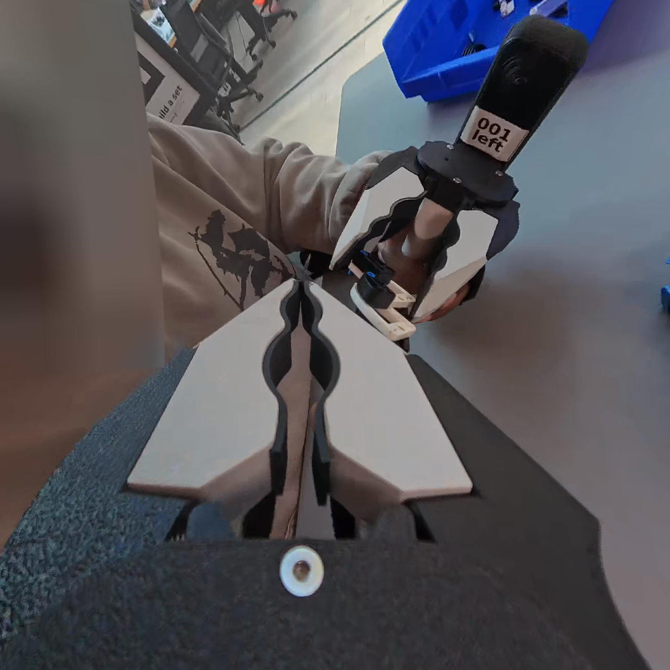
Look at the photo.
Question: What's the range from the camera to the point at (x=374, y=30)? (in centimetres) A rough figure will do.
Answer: 245 cm

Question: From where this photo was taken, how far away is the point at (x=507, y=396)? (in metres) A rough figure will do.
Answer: 0.29 m

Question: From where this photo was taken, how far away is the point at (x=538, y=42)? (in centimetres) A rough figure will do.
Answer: 20 cm

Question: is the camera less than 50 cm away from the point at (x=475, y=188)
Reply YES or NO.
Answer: YES

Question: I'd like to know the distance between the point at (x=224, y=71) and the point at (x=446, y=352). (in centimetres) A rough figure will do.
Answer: 383 cm

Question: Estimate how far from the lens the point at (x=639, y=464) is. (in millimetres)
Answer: 234 mm

